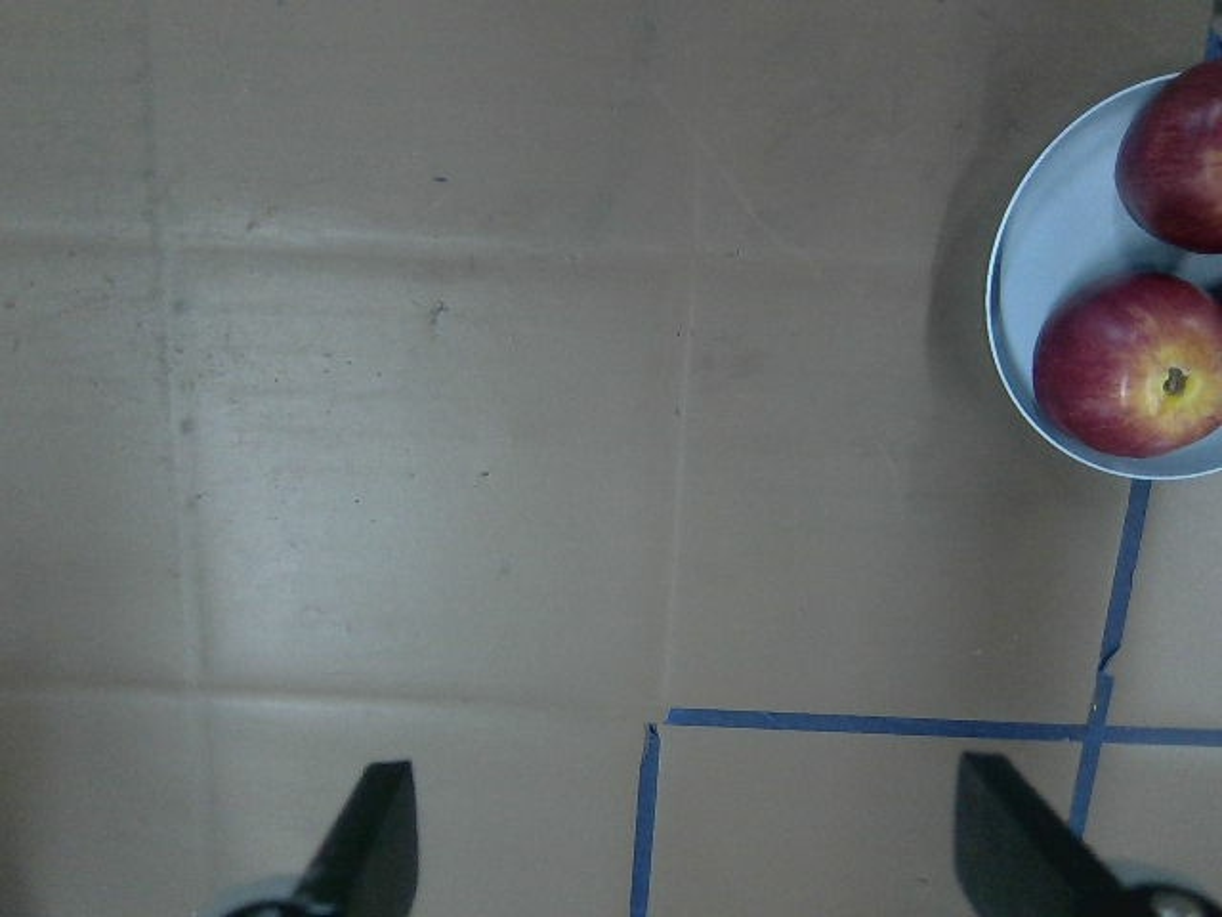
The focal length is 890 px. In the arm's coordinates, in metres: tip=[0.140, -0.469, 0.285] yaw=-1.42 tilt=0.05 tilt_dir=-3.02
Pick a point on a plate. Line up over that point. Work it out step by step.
Plate: pixel (1041, 287)
Going straight down, the gripper lands at: (644, 487)
Offset right in the picture ≈ 0.186 m
Offset up in the picture ≈ 0.093 m
Picture right, in the arm's axes = (cos(yaw), sin(yaw)) = (cos(-1.42), sin(-1.42)) = (0.150, -0.989)
Picture up, in the arm's axes = (-sin(yaw), cos(yaw)) = (0.989, 0.150)
Move = offset right × picture right + offset up × picture up = 0.186 × (0.150, -0.989) + 0.093 × (0.989, 0.150) = (0.120, -0.170) m
Target = tip + move = (0.140, -0.469) + (0.120, -0.170) = (0.260, -0.639) m
Length of the move = √(0.120² + (-0.170)²) = 0.208 m
Lined up to begin with (within 0.02 m)? 0.208 ≥ 0.02, so no
